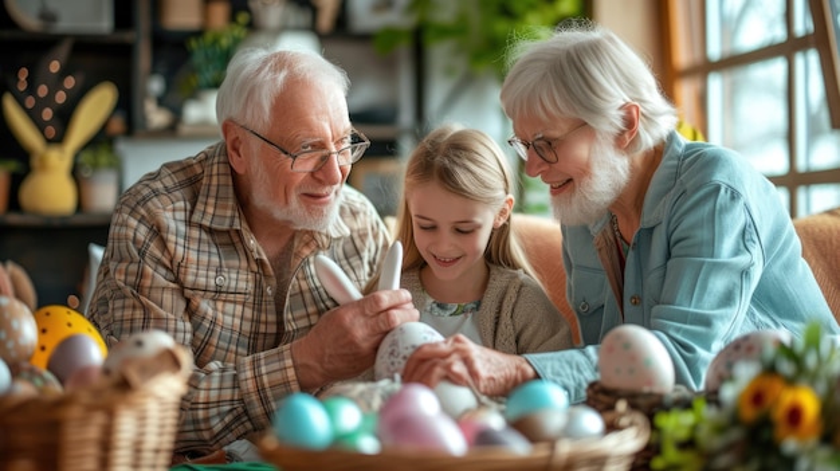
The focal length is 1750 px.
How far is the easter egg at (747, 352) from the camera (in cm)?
176.9
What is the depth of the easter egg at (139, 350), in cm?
167.1
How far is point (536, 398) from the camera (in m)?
1.68
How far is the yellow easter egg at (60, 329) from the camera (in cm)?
183.8
